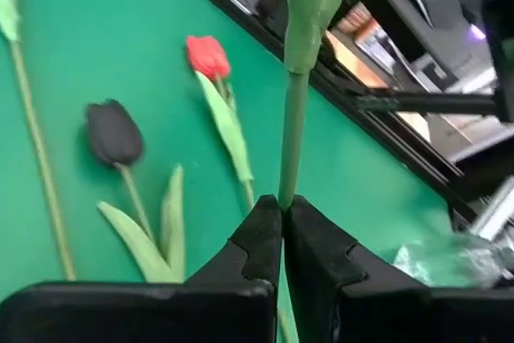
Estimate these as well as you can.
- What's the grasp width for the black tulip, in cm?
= 3.1
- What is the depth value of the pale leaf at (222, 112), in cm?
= 31.0
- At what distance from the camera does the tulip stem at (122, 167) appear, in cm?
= 22.7
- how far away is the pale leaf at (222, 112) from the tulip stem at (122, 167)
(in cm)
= 11.1
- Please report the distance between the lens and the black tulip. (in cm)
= 22.6
